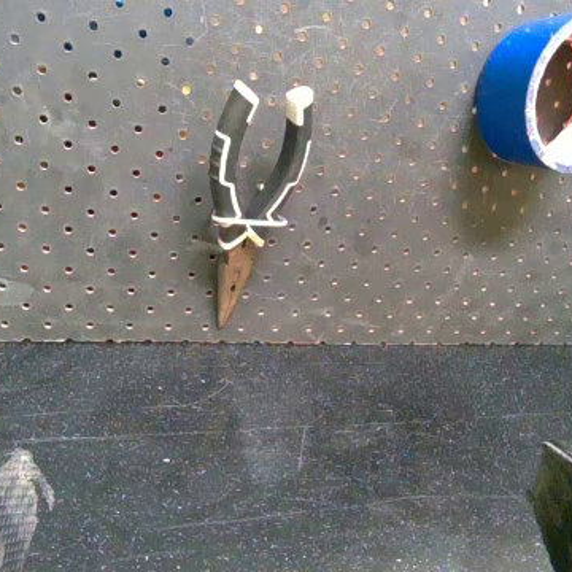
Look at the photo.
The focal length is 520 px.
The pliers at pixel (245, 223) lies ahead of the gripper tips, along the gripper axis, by 21.7 cm.
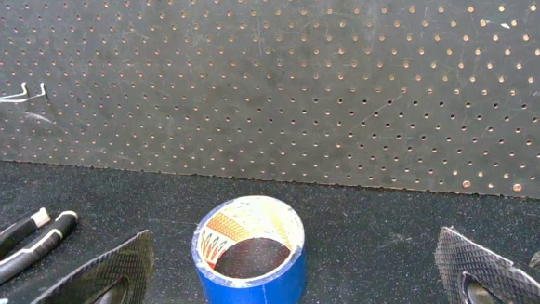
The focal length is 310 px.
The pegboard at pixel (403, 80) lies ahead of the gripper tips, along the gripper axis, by 22.1 cm.
